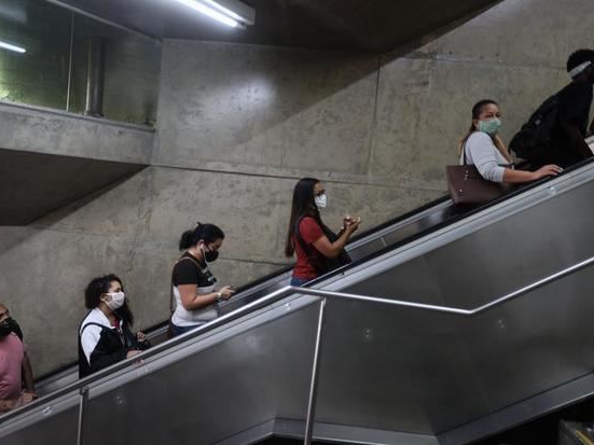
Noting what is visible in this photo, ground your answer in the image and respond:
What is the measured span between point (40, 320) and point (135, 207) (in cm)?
162

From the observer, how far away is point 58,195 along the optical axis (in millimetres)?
5777

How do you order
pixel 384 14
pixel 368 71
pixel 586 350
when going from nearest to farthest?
pixel 586 350, pixel 384 14, pixel 368 71

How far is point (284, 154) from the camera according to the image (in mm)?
5796

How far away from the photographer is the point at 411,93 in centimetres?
564

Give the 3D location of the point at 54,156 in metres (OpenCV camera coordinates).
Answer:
(-2.22, -0.60, 5.10)

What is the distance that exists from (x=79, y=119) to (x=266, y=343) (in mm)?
3514

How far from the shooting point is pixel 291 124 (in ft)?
19.0

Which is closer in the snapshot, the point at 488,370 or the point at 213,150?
the point at 488,370

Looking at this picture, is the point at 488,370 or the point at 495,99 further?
the point at 495,99

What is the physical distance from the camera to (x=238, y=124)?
5.84 m

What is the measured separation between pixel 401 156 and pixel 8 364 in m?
3.92

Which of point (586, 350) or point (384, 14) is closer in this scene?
point (586, 350)

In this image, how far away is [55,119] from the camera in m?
5.00

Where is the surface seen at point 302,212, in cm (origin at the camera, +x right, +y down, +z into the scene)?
(3, -6, 332)

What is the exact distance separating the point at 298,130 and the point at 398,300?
345 centimetres

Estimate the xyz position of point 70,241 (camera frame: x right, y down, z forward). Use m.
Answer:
(-2.44, 0.21, 6.01)

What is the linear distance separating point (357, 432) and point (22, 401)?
2285mm

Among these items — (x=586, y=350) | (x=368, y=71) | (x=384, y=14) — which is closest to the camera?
(x=586, y=350)

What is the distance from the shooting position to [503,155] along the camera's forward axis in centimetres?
355

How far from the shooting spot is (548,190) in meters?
2.64

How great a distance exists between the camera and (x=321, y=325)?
2.52 meters

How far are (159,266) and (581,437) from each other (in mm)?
4488
